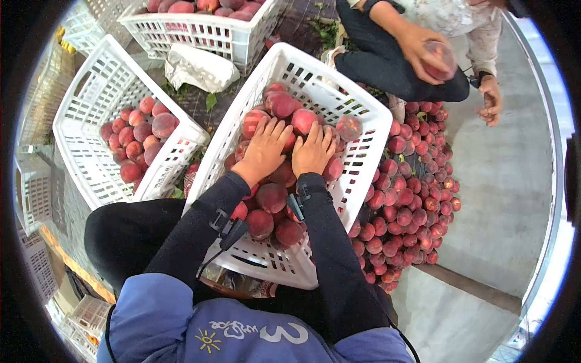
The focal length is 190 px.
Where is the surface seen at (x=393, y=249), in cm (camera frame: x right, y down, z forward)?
(45.4, 32.5, 73.8)

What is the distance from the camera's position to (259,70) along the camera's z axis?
336 mm

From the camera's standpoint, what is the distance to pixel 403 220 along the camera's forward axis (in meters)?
0.722

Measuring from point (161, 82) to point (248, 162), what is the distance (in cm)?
55.4

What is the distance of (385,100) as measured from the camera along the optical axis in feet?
2.577

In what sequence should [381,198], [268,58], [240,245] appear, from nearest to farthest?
[268,58] → [240,245] → [381,198]

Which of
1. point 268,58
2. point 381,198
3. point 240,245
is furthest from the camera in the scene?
point 381,198

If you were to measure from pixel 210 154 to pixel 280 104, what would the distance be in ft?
0.732

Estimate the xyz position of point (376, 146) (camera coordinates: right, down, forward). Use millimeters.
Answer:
(207, -86, 442)

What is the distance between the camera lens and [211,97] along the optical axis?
1.875 feet

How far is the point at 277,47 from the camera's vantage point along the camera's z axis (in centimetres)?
33.1

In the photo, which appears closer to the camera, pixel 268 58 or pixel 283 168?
pixel 268 58

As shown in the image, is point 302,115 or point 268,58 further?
point 302,115

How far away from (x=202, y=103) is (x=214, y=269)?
626 mm

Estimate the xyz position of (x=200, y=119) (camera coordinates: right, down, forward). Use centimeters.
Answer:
(-33.7, -21.1, 56.6)

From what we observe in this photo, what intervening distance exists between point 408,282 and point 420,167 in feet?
2.140

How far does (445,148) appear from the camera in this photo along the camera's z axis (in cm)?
86.7

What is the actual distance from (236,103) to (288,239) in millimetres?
374

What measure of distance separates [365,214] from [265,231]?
492mm

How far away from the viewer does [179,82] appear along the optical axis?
475 millimetres

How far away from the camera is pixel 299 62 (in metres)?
0.375

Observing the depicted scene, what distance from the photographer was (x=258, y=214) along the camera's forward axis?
0.448 metres
